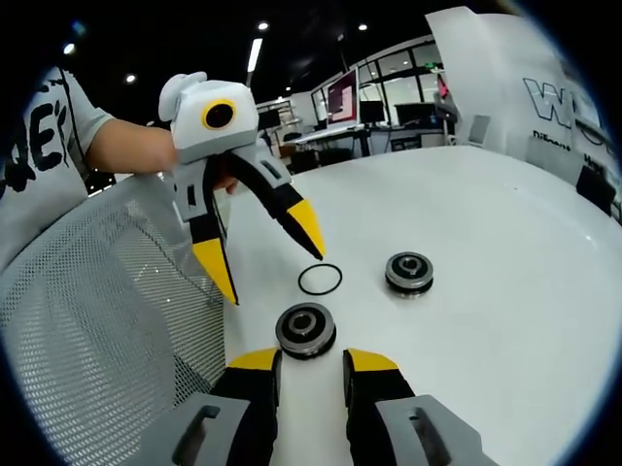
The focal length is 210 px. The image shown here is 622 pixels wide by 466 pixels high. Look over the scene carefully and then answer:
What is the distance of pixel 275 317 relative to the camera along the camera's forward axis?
168 millimetres

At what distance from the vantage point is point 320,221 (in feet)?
0.988

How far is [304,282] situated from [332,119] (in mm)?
870

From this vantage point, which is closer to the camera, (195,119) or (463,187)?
(195,119)

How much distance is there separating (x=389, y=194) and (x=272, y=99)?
5.315 m

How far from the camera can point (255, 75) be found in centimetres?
284.8

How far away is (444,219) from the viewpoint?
23.8cm

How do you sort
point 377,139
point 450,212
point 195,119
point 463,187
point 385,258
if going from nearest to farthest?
1. point 195,119
2. point 385,258
3. point 450,212
4. point 463,187
5. point 377,139

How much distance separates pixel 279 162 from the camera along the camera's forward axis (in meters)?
0.177

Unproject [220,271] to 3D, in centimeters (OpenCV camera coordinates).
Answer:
(-6.2, 1.6, 12.8)

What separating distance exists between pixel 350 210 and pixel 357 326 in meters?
0.207

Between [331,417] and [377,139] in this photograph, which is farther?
[377,139]

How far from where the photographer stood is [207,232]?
132 millimetres

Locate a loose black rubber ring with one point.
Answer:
(320, 279)

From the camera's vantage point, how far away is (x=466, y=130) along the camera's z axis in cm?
152.1

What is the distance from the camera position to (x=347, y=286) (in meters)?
0.182

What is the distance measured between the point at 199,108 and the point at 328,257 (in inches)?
7.47

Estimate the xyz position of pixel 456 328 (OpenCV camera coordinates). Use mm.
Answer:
(107, 60, 117)
